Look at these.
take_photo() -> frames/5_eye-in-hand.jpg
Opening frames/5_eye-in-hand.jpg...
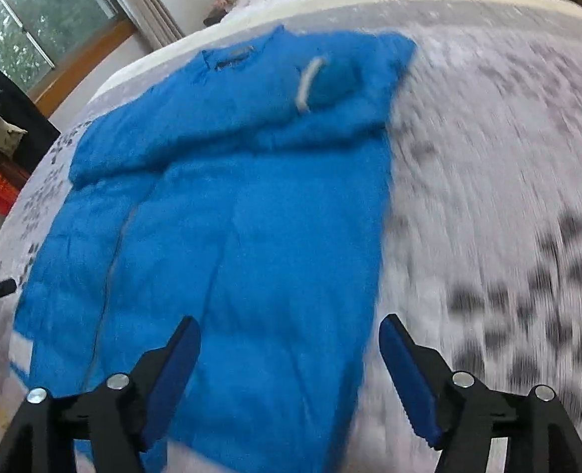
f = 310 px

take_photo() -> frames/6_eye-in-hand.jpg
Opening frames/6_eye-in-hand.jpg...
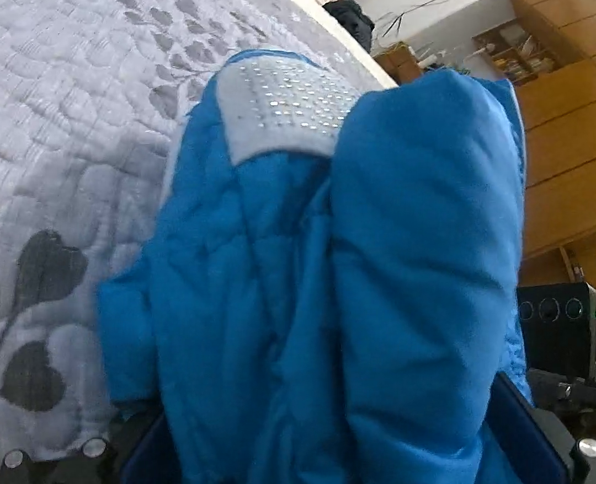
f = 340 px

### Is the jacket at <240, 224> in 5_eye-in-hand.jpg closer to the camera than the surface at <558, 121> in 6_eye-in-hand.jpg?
yes

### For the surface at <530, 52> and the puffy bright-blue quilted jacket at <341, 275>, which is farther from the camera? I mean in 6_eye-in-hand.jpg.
the surface at <530, 52>

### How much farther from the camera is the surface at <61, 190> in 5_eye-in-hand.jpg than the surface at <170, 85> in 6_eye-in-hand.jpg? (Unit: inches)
11.8 inches

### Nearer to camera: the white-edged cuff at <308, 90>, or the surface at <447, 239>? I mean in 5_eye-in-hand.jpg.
the surface at <447, 239>

